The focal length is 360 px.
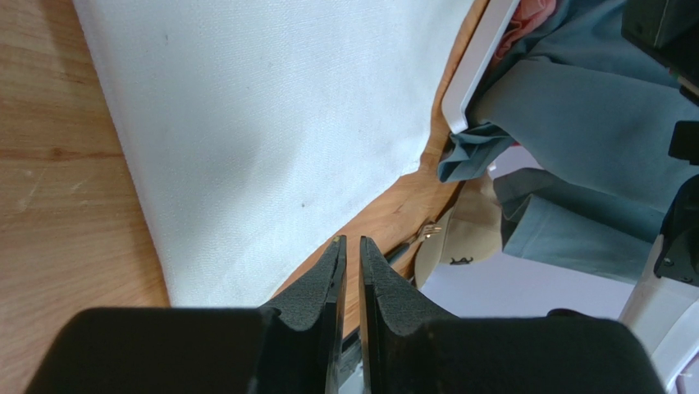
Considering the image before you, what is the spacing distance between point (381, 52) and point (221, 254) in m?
0.14

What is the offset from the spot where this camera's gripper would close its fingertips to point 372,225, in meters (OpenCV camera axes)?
(0.017, 0.006, 0.196)

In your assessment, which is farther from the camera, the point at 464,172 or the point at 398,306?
the point at 464,172

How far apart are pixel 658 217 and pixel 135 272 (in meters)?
0.45

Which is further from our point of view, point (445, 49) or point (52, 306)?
point (445, 49)

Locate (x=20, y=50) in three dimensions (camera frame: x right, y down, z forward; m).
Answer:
(-0.074, -0.033, 0.078)

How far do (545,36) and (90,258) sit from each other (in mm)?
466

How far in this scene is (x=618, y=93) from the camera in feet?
1.05

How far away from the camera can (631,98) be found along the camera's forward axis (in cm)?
31.7

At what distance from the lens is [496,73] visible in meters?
0.43

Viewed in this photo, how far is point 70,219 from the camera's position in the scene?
10.3 cm

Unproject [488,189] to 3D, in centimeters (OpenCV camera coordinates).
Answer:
(24.1, -2.0, 64.0)

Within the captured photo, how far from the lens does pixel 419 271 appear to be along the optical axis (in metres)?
0.65

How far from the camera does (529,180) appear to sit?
1.338 ft

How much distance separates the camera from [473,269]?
0.90 metres

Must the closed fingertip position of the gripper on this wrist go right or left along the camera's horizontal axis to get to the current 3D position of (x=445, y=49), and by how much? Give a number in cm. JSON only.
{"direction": "right", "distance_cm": 7.4}

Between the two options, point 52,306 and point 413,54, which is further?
point 413,54

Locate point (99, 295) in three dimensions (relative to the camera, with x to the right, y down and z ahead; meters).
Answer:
(-0.090, 0.033, 0.124)

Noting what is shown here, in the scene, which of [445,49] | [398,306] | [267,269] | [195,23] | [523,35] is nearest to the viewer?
[398,306]

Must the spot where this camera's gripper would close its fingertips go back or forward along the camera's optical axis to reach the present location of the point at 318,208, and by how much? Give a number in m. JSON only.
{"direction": "forward", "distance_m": 0.080}

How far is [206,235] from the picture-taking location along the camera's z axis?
15.4 cm

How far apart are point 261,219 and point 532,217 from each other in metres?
0.31

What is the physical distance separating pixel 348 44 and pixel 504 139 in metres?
0.29

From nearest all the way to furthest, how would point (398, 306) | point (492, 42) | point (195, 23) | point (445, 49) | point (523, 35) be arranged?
point (398, 306)
point (195, 23)
point (445, 49)
point (492, 42)
point (523, 35)

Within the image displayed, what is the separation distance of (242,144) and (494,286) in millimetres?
867

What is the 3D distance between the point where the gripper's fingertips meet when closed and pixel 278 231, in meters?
0.07

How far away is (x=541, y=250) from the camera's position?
39.4 cm
